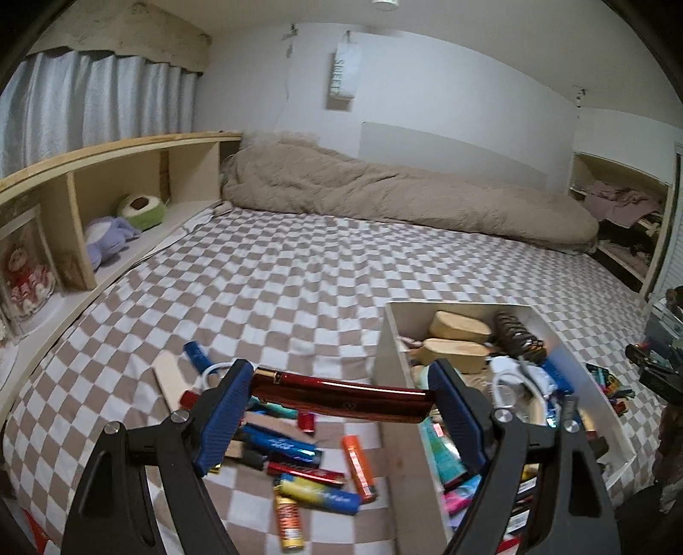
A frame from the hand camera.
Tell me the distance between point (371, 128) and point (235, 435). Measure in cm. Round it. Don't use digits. One hundred thirty centimetres
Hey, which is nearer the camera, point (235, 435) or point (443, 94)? Point (235, 435)
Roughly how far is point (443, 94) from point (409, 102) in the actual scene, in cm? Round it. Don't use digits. Twenty centimetres
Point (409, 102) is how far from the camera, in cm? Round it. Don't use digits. One hundred centimetres
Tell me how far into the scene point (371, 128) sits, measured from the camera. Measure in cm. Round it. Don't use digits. One hundred nine centimetres
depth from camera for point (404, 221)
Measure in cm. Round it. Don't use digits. Ninety-nine centimetres
